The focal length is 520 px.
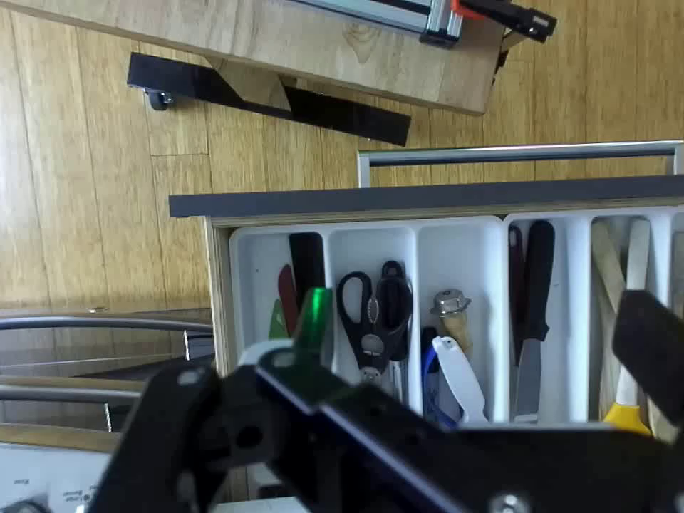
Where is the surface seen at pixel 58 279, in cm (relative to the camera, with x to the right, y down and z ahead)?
(-69.0, 5.7, 132.4)

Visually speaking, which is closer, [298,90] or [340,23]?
[340,23]

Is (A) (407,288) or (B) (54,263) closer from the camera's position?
(A) (407,288)

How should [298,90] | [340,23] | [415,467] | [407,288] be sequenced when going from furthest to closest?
1. [298,90]
2. [340,23]
3. [407,288]
4. [415,467]

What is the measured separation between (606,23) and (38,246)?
1.526 m

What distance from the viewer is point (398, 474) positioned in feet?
0.255

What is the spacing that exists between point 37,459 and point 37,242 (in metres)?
1.011

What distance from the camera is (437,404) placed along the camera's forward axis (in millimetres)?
601

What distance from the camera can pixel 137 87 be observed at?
1.271 metres

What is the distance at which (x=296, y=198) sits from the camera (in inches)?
19.95

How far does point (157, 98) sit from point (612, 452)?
4.402 ft

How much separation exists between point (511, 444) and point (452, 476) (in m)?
0.023

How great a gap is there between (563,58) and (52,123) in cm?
126.8

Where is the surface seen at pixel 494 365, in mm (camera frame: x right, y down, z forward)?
(175, 126, 589)

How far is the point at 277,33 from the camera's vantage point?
2.131ft

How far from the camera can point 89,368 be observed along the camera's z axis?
101.3 cm

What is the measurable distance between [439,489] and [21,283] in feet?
4.845

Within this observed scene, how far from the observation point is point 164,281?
4.406 feet

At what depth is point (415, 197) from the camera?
515mm

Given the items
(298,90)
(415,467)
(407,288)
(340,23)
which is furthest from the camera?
(298,90)

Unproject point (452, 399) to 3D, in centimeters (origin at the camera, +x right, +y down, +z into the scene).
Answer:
(12.8, 16.5, 59.6)

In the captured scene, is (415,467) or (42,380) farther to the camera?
(42,380)

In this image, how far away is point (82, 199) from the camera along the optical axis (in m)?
1.308
